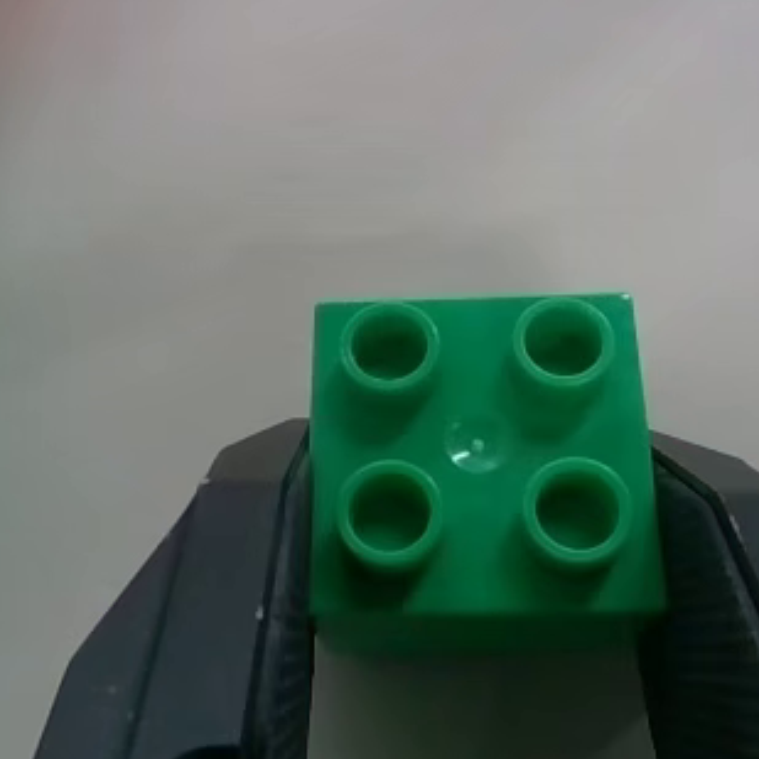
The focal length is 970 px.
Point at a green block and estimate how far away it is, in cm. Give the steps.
Pixel: (477, 470)
Opposite edges: (314, 475), (653, 466)
Size in the image = √((653 - 314)² + (475 - 466)²) = 339 px
True size ≈ 2.9 cm
Depth = focal length × true size / size in the image = 970 × 2.9 / 339 = 8.3 cm
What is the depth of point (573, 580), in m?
0.078
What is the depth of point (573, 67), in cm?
12.8
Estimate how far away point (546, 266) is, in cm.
11.5
